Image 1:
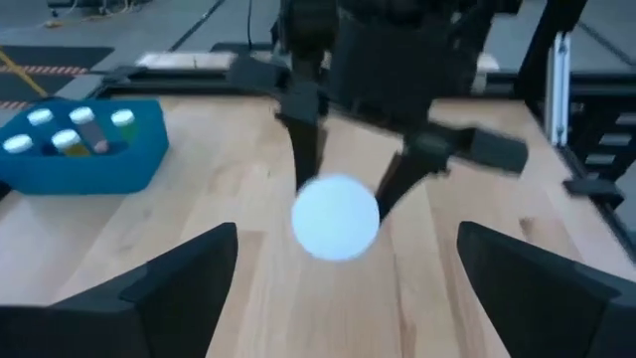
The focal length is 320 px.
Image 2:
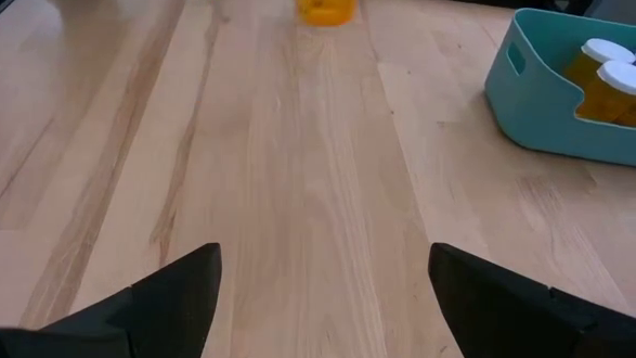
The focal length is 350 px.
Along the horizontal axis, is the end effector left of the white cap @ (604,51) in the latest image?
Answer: Yes
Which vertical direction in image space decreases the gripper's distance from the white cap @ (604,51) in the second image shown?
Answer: Up
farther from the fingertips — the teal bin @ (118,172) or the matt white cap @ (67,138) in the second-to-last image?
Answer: The matt white cap
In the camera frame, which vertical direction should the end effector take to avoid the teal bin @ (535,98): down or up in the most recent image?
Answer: Down
